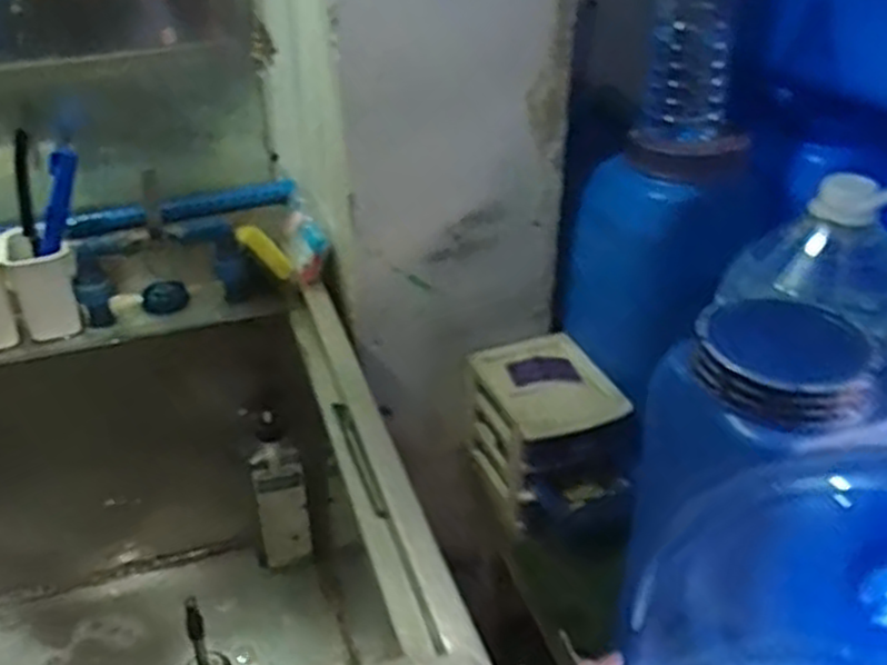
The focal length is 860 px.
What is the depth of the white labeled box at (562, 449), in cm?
106.5
